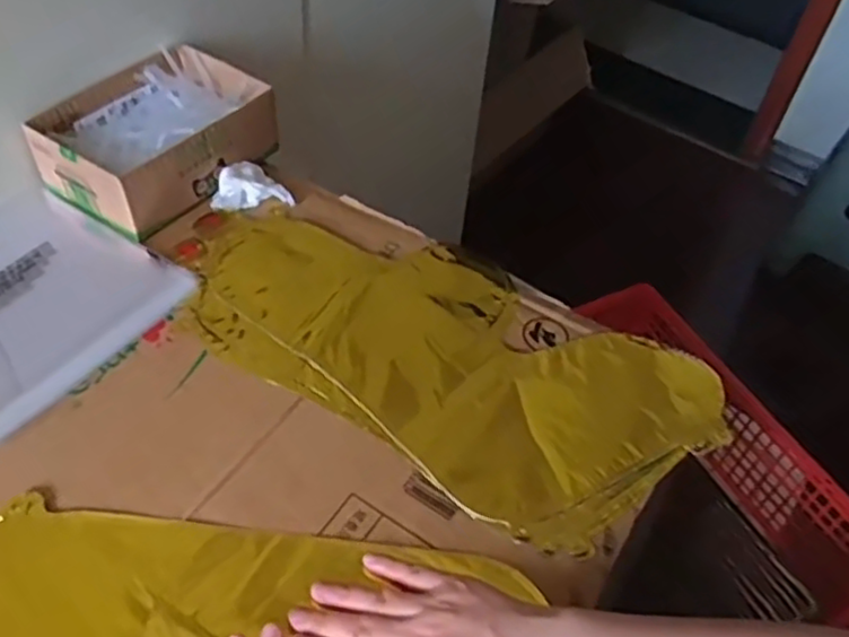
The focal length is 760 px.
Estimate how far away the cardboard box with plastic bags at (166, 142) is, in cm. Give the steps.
Opposite edges: (55, 194), (263, 81)
True span ~ 22.1 cm
Span in pixels = sqrt((263 - 55)**2 + (194 - 81)**2) = 237 px
Depth = focal length * true span / span in pixels = 760 * 22.1 / 237 = 70.9 cm
